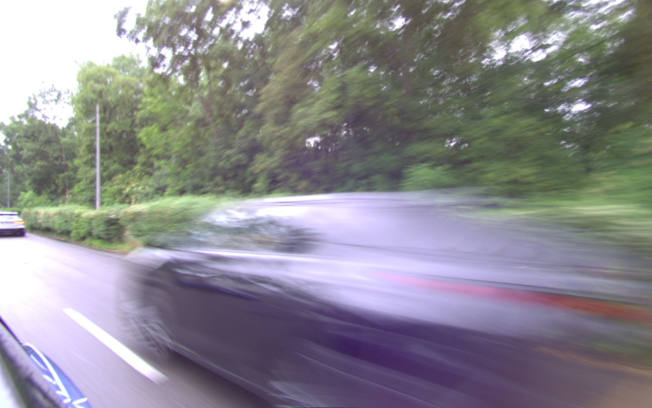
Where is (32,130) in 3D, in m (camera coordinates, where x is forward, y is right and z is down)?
(45.59, -38.85, -9.45)

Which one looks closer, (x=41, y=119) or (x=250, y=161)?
(x=250, y=161)

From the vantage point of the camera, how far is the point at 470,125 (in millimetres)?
12815

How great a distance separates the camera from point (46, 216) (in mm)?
21021

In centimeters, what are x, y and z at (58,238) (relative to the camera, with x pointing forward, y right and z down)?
(1997, -1546, 205)

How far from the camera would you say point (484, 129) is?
14.6m

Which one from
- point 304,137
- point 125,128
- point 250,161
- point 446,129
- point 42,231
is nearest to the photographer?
point 446,129

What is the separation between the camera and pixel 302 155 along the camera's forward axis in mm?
16222

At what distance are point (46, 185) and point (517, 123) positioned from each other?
62.8m

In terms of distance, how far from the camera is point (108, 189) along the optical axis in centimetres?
3179

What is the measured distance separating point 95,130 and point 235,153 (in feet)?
69.4

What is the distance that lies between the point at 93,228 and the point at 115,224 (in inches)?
96.7

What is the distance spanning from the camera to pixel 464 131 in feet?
43.2

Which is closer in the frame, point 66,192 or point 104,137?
point 104,137

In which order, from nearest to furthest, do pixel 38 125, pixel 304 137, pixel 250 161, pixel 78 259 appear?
pixel 78 259 < pixel 304 137 < pixel 250 161 < pixel 38 125

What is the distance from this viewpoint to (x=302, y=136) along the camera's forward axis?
51.1 feet

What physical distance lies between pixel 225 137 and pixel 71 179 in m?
35.4

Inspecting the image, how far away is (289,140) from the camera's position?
15911 mm

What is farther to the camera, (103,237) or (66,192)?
(66,192)

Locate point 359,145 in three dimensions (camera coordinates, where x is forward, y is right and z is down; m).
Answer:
(18.00, 2.07, -2.95)

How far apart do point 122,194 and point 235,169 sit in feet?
50.1

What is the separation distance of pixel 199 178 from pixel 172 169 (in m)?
1.82

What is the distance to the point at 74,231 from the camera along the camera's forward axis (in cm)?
1667
